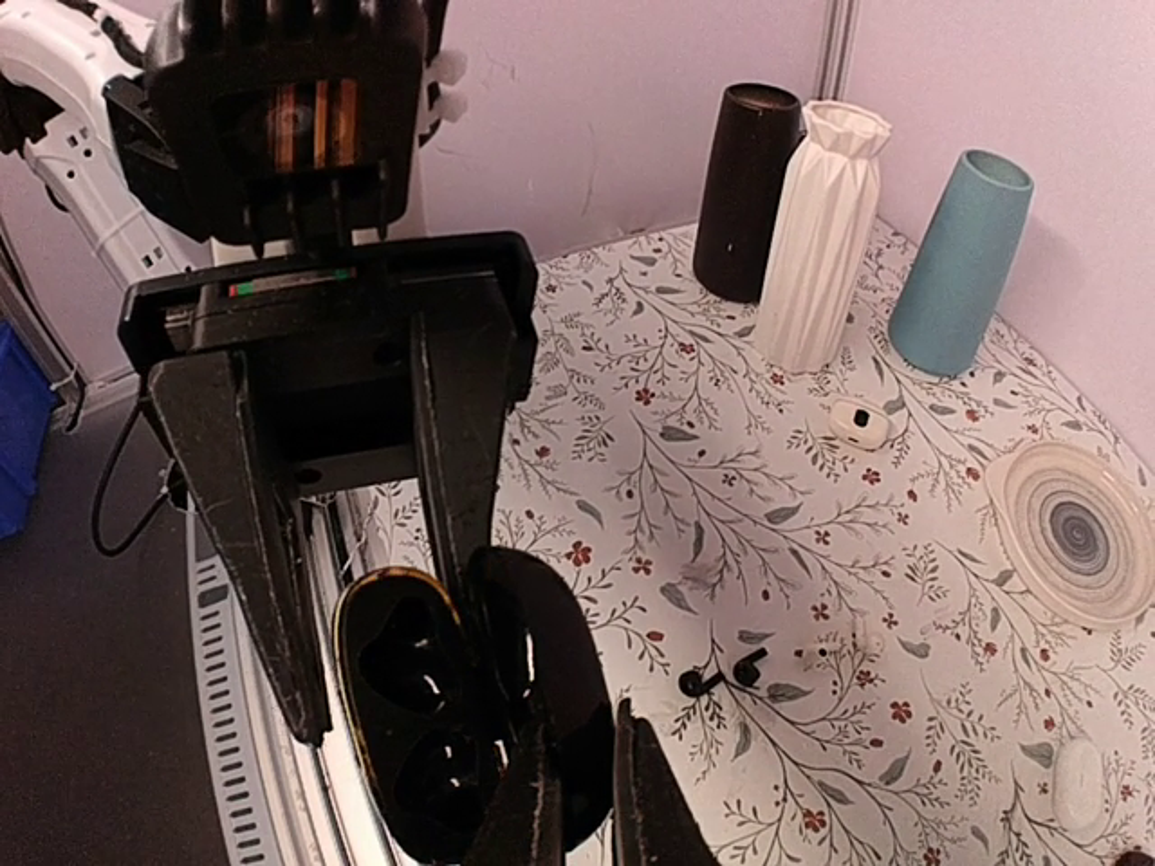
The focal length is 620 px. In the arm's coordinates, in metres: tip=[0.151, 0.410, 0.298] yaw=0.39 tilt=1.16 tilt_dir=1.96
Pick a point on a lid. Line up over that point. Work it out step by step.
Lid: pixel (542, 668)
Spot straight below the gripper: (588, 744)
Gap right in the picture ~ -0.006 m
Gap up in the picture ~ 0.010 m
Picture right, in the arm's axes = (cos(yaw), sin(yaw)) = (cos(0.39), sin(0.39)) = (0.925, 0.380)
Picture up, in the arm's axes = (-sin(yaw), cos(yaw)) = (-0.380, 0.925)
Move = gap right * picture right + gap up * picture up = -0.006 * (0.925, 0.380) + 0.010 * (-0.380, 0.925) = (-0.009, 0.007) m
Goal = tip + move = (0.151, 0.410) + (-0.009, 0.007) = (0.142, 0.417) m
Distance to move = sqrt((-0.009)**2 + 0.007**2) = 0.011 m
Already lined up (within 0.02 m)? 0.011 < 0.02, so yes
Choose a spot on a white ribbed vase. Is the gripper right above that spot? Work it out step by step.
White ribbed vase: pixel (822, 235)
Spot straight below the gripper: (588, 744)
Gap right in the picture ~ 0.188 m
Gap up in the picture ~ 0.376 m
Picture right, in the arm's axes = (cos(yaw), sin(yaw)) = (cos(0.39), sin(0.39)) = (0.925, 0.380)
Picture up, in the arm's axes = (-sin(yaw), cos(yaw)) = (-0.380, 0.925)
Move = gap right * picture right + gap up * picture up = 0.188 * (0.925, 0.380) + 0.376 * (-0.380, 0.925) = (0.031, 0.419) m
Goal = tip + move = (0.151, 0.410) + (0.031, 0.419) = (0.182, 0.829) m
Distance to move = sqrt(0.031**2 + 0.419**2) = 0.420 m
Lined up (within 0.02 m)? 0.420 >= 0.02, so no
